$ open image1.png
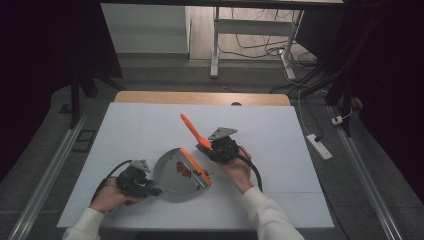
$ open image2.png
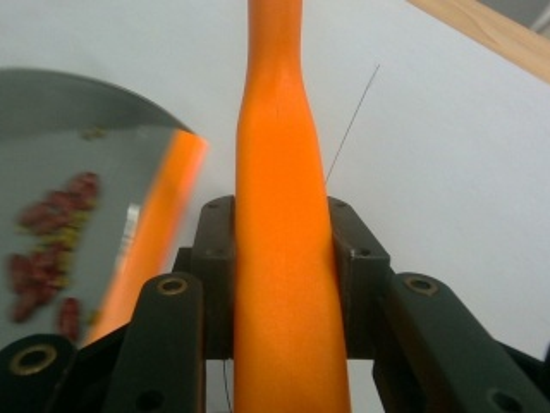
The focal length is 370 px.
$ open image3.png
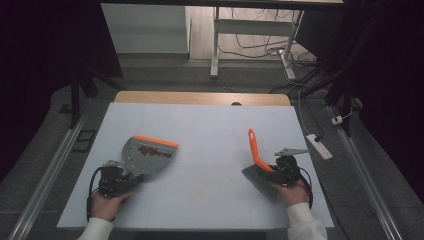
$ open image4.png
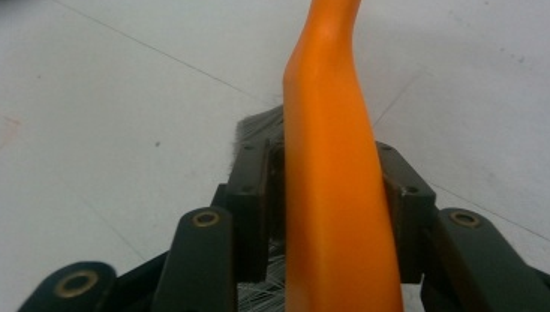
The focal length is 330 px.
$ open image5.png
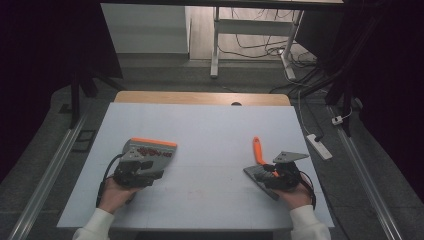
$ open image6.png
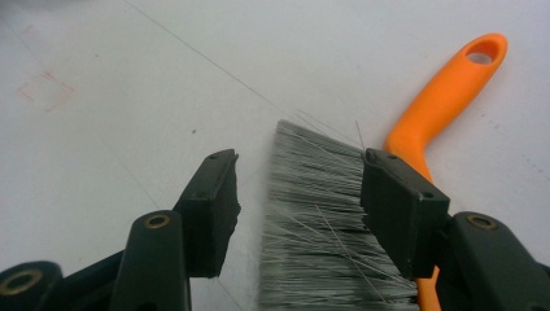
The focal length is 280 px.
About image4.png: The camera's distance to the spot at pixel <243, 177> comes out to eight centimetres.
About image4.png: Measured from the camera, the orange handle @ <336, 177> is eight centimetres away.
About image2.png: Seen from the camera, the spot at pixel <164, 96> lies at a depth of twenty-two centimetres.
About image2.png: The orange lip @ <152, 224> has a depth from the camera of seventeen centimetres.
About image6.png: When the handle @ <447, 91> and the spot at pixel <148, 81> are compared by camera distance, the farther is the spot at pixel <148, 81>.
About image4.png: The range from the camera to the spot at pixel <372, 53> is sixteen centimetres.
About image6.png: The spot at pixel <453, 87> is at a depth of sixteen centimetres.
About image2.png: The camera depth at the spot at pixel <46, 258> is sixteen centimetres.
